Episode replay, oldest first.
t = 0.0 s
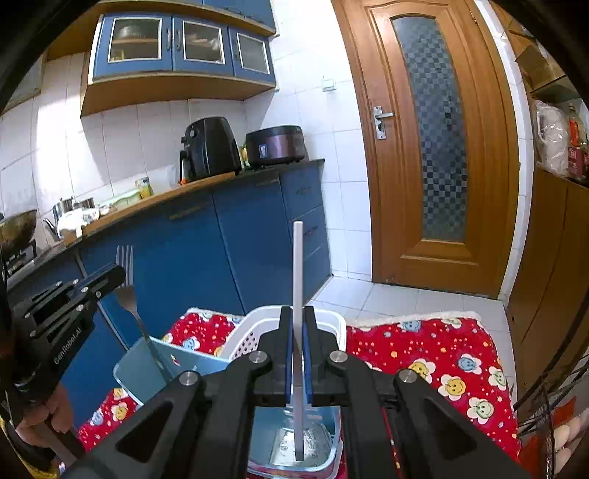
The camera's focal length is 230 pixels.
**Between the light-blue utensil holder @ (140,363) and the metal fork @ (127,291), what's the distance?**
About 7.3 centimetres.

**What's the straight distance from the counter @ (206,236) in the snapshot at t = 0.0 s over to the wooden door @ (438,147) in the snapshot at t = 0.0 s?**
About 111.6 centimetres.

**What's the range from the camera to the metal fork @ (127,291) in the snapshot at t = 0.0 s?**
About 17.3 centimetres.

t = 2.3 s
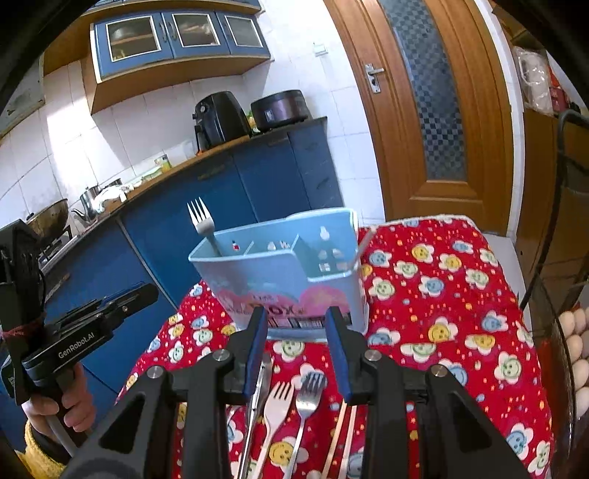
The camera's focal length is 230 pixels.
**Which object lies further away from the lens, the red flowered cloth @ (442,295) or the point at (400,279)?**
The point at (400,279).

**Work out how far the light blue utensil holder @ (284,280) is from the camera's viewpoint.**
About 21.6 centimetres.

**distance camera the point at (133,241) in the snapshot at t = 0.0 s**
About 48.5 centimetres.

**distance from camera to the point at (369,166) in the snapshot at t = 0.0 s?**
About 109.2 centimetres.

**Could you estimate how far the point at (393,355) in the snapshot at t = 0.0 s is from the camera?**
About 26.9 centimetres.

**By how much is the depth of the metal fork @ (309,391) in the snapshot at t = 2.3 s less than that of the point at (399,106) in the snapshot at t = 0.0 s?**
65.4 centimetres.

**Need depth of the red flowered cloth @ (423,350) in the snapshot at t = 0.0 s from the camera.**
About 25.8 centimetres.

